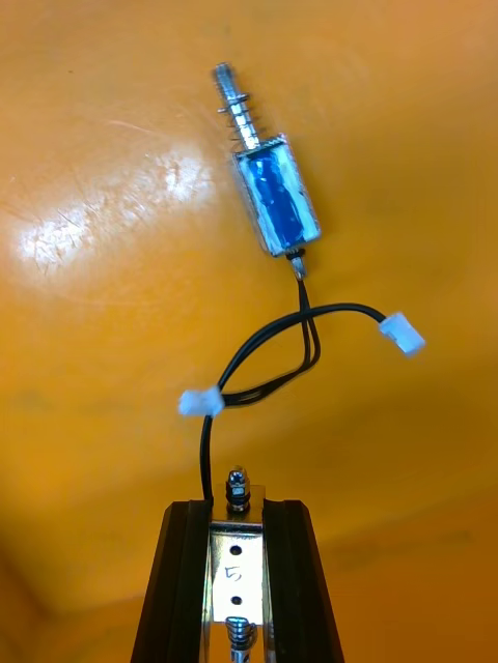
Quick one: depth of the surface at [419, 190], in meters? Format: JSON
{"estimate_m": 0.122}
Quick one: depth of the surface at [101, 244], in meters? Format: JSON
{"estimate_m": 0.131}
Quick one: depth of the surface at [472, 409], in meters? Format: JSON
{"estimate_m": 0.143}
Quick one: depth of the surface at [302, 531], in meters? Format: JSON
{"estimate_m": 0.089}
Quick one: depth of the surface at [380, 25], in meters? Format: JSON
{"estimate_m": 0.110}
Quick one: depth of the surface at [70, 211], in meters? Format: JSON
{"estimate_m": 0.129}
